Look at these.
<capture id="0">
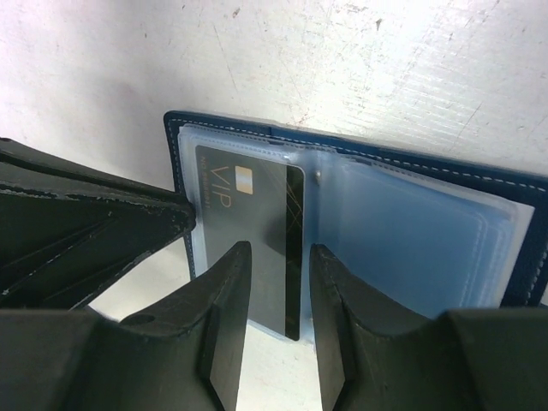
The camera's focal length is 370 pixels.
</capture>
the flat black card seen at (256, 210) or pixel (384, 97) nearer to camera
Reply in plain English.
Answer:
Depth-wise, of the flat black card seen at (256, 210) and pixel (384, 97), the nearer is pixel (384, 97).
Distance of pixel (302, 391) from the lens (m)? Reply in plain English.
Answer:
Measured from the camera, pixel (302, 391) is 0.210 metres away.
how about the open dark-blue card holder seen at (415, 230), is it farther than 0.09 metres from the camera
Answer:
Yes.
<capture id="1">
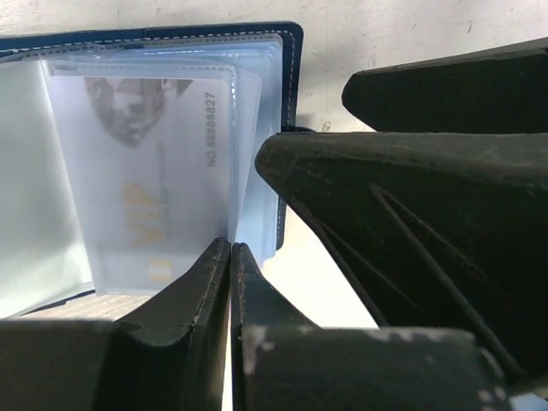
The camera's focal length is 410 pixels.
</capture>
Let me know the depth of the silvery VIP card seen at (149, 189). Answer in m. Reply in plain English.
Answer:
The depth at the silvery VIP card seen at (149, 189) is 0.141 metres.
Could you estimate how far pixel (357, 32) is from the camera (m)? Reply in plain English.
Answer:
From the lens, pixel (357, 32) is about 0.166 metres away.
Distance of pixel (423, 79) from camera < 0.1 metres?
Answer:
No.
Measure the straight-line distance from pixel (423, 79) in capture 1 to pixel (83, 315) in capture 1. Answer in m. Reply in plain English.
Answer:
Measured point to point, pixel (423, 79) in capture 1 and pixel (83, 315) in capture 1 are 0.166 metres apart.
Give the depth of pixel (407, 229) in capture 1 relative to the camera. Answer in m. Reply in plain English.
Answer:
The camera sees pixel (407, 229) in capture 1 at a depth of 0.095 metres.
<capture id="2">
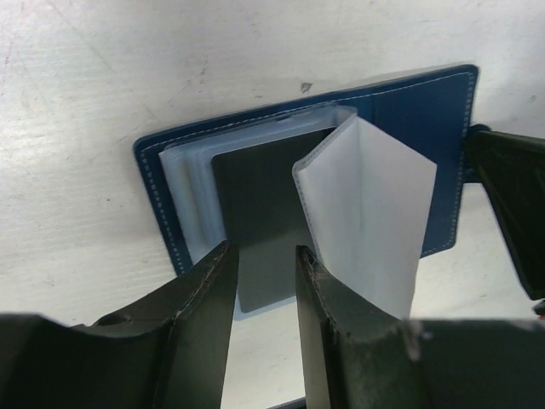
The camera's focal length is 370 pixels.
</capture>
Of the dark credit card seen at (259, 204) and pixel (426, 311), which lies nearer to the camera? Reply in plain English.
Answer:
Of the dark credit card seen at (259, 204) and pixel (426, 311), nearest the camera position is the dark credit card seen at (259, 204).
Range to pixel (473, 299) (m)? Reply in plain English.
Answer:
The image puts pixel (473, 299) at a depth of 0.275 metres.
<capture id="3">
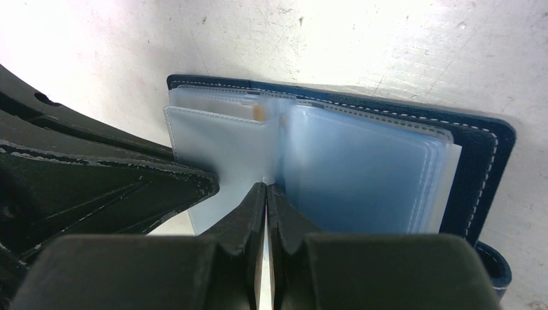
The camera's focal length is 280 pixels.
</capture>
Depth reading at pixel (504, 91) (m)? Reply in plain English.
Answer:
Pixel (504, 91) lies at roughly 0.082 metres from the camera.
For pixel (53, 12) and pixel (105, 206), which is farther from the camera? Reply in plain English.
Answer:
Comparing how far pixel (53, 12) and pixel (105, 206) are from the camera, the farther is pixel (53, 12).
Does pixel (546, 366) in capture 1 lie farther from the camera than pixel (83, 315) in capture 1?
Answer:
No.
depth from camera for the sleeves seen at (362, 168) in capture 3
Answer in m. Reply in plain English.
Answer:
The depth of the sleeves seen at (362, 168) in capture 3 is 0.103 metres.
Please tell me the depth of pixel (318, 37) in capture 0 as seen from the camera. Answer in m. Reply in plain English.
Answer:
The depth of pixel (318, 37) in capture 0 is 0.124 metres.
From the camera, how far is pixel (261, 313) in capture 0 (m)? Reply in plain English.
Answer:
The estimated depth of pixel (261, 313) in capture 0 from the camera is 0.181 metres.
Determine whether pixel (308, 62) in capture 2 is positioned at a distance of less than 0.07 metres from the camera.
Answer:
No.
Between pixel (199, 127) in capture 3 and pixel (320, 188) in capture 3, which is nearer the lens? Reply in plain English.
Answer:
Between pixel (320, 188) in capture 3 and pixel (199, 127) in capture 3, the one more in the foreground is pixel (320, 188) in capture 3.
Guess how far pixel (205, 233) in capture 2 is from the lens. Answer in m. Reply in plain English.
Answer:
The z-distance from the camera to pixel (205, 233) in capture 2 is 0.167 metres.
